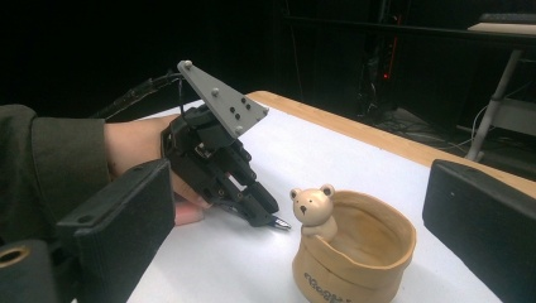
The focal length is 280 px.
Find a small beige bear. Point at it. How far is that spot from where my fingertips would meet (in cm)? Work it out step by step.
Where the fingertips would meet: pixel (290, 167), depth ≈ 11.2 cm
Small beige bear: pixel (314, 205), depth ≈ 18.1 cm
Forward = object depth − fingertip depth = 18.1 − 11.2 = 6.9 cm
Right of the fingertips ≈ 2.1 cm
Down from the fingertips ≈ 2.9 cm
Distance = √(forward² + right² + down²) = √(6.9² + 2.1² + 2.9²) = 7.8 cm
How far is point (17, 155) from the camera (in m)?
0.21
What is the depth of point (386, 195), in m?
0.34
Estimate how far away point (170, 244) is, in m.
0.28
